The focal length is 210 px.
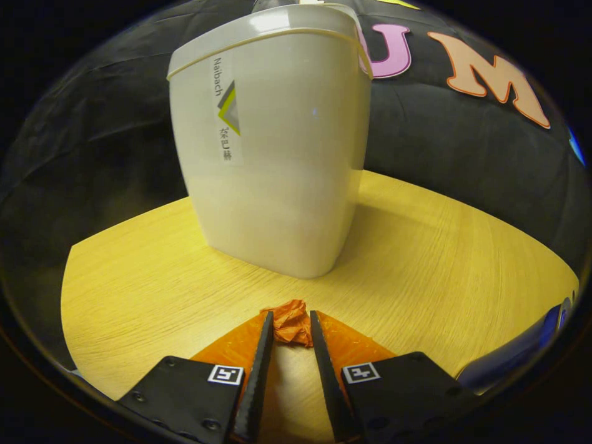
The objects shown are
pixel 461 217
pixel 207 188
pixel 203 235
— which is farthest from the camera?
pixel 461 217

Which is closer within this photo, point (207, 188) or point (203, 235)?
point (207, 188)

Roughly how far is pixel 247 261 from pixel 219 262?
0.033 meters

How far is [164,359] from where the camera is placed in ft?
0.182

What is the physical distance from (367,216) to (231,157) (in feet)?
0.750

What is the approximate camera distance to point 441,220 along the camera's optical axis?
0.976 ft

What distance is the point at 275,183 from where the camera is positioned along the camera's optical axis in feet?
0.488

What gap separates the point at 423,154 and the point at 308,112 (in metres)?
0.509

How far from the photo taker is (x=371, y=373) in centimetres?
5.5

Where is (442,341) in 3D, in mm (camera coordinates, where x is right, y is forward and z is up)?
(131, 114, -113)

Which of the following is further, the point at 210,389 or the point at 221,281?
the point at 221,281

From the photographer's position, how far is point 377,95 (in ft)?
1.529

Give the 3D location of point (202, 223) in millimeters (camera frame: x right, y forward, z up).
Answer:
(-106, 218, 0)

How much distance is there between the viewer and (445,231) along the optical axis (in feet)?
0.870

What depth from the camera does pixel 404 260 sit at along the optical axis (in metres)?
0.212

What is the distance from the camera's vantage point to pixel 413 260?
0.695ft

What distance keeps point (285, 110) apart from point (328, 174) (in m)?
0.057
